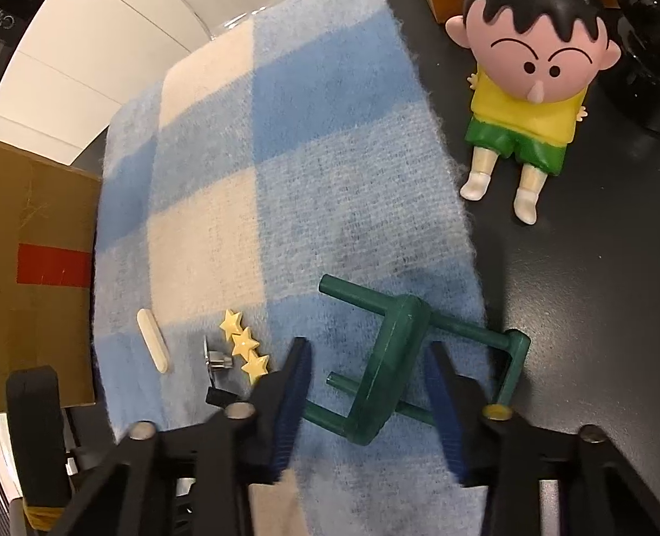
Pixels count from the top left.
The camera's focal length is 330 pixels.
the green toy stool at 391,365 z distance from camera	11.5cm
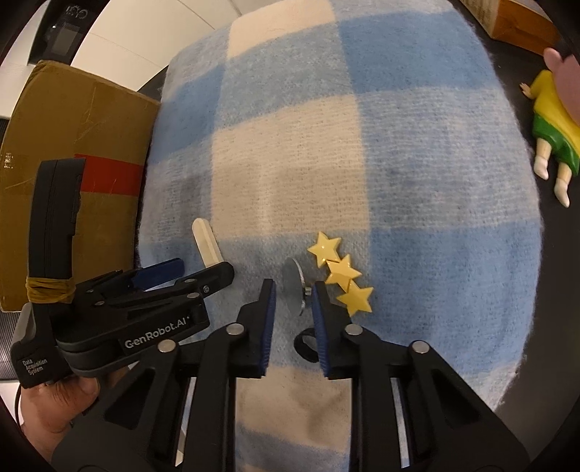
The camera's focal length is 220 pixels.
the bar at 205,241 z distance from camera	17.8cm
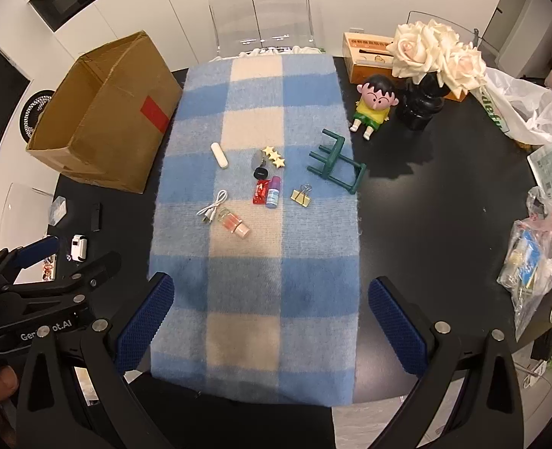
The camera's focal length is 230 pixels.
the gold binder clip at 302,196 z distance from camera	40.2cm
